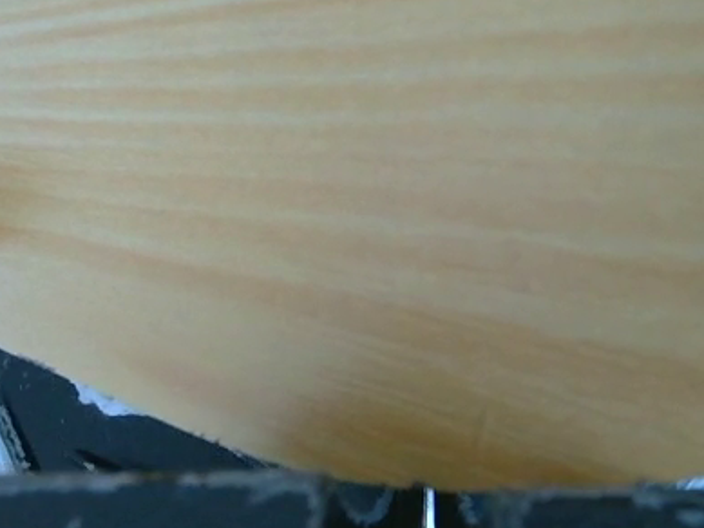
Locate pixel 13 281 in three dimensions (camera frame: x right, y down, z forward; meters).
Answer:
(-0.034, 0.002, 0.075)

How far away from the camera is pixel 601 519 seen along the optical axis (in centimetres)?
3.1

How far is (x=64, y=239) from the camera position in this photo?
67mm

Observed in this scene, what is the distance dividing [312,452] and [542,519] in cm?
2.2

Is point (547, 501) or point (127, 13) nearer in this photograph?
point (547, 501)

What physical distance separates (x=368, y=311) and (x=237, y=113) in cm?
1.7

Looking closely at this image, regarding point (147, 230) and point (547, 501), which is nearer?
point (547, 501)

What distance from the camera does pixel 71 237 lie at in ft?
0.217

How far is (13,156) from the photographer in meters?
0.071

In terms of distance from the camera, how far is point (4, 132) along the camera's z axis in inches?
2.81

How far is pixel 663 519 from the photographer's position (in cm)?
3.1

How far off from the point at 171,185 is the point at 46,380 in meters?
0.111

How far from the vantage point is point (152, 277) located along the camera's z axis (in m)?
0.059

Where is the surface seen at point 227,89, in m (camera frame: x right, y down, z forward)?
(-0.009, -0.012, 0.050)

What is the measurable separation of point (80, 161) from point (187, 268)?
16mm

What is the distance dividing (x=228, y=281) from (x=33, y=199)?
28mm

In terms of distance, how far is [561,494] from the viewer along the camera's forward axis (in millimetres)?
33

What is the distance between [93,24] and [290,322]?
0.031 m

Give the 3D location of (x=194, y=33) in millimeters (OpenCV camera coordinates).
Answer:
(-11, -17, 52)

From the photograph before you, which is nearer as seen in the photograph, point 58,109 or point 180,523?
point 180,523

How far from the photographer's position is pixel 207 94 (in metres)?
0.052
